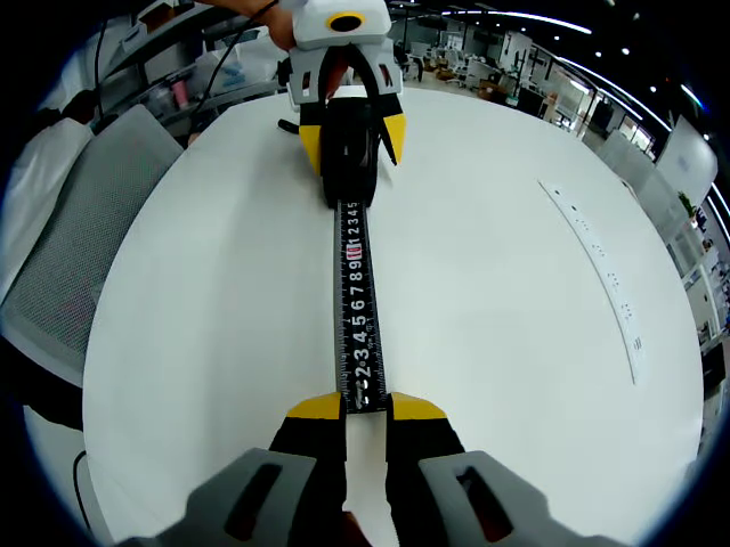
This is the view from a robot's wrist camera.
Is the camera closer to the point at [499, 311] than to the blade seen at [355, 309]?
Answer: Nope.
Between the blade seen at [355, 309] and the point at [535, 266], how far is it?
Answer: About 16.9 cm.
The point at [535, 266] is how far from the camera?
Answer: About 18.3 cm.
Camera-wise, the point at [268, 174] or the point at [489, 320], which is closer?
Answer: The point at [489, 320].
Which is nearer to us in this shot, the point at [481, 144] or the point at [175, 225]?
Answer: The point at [175, 225].
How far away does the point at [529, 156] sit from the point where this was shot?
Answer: About 31.2 cm.
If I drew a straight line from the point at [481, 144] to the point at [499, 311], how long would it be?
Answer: About 29.2 cm.
